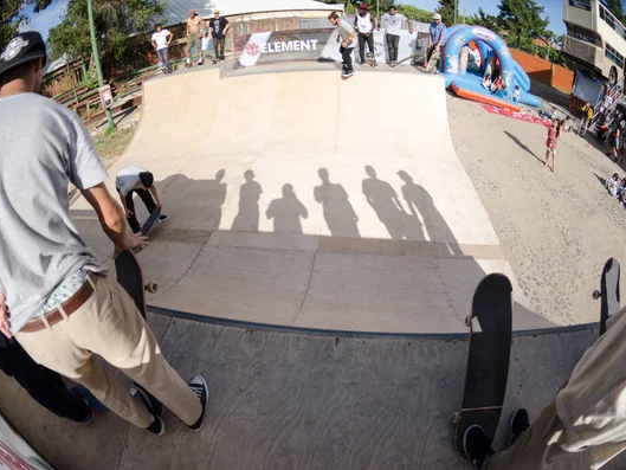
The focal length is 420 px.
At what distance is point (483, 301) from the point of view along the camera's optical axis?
8.64ft

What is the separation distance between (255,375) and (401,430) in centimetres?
103

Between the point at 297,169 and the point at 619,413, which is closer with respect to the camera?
the point at 619,413

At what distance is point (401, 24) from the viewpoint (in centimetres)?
1638

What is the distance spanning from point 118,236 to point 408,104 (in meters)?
10.5

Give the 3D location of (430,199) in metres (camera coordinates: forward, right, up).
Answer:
(8.06, 2.27, 0.69)

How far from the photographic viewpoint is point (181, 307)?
5.08 metres

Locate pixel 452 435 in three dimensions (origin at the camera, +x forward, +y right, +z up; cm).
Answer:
(254, 85, -122)

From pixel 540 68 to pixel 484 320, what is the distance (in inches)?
1335

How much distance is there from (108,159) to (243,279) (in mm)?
9038

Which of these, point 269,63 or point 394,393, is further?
point 269,63

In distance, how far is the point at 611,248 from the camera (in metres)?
8.52

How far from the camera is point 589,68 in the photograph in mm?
18930

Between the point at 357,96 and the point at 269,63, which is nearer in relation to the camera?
the point at 357,96

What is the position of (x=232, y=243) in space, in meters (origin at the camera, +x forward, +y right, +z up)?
(6.77, -1.30, -0.13)

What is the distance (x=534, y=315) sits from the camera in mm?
5195

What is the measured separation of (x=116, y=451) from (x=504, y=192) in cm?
867

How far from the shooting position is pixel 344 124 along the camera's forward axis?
10.6m

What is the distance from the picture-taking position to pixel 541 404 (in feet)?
8.99

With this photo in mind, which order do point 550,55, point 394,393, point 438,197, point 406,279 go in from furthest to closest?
point 550,55 → point 438,197 → point 406,279 → point 394,393

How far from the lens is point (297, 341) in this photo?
3.09 metres

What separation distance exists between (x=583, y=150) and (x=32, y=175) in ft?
59.8

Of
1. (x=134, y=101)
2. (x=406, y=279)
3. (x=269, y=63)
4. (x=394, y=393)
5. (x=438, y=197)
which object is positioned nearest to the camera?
(x=394, y=393)
